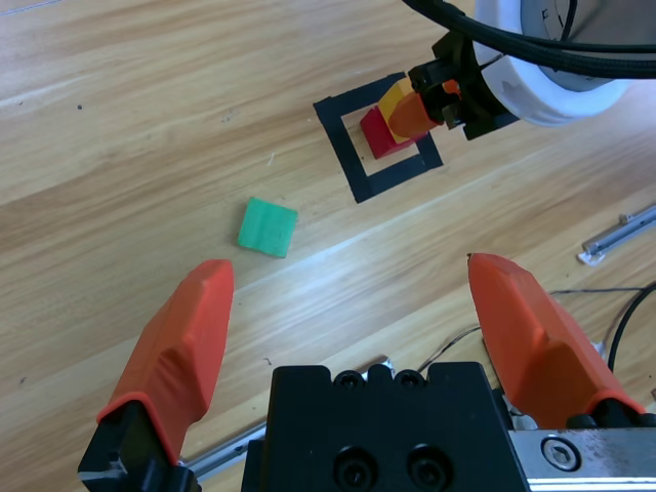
- width of the teal-green cube? Measure in cm.
- Approx. 4.0cm.
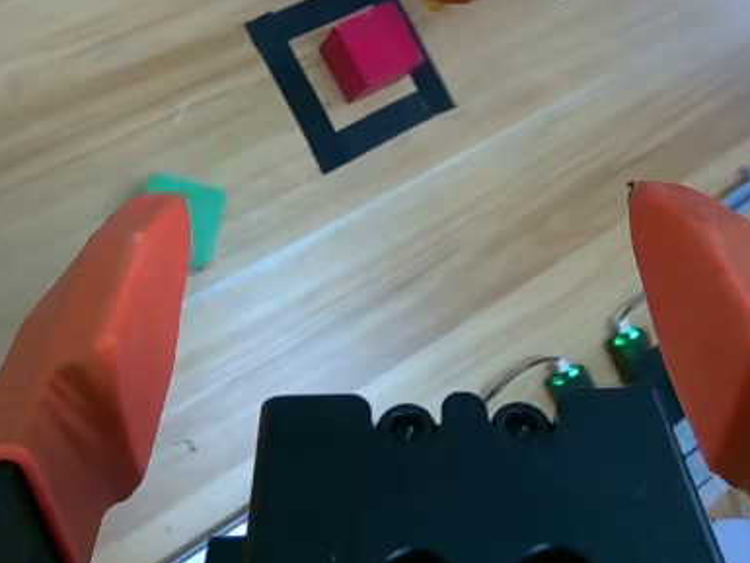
- width of the red cube seen at (373,51)? Measure in cm.
- Approx. 5.2cm.
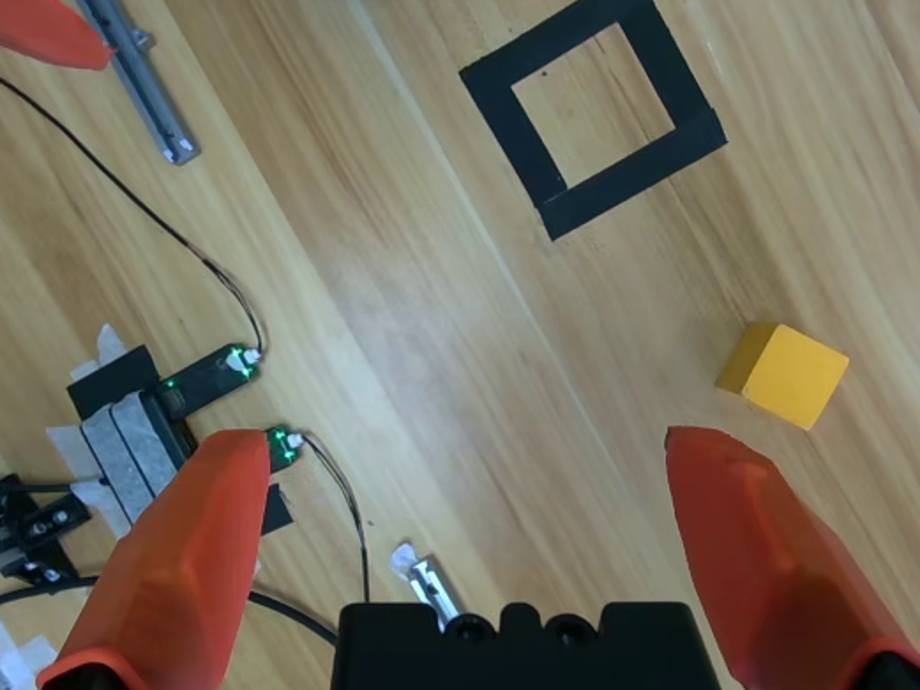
- width of the yellow cube? Measure in cm.
- Approx. 5.0cm.
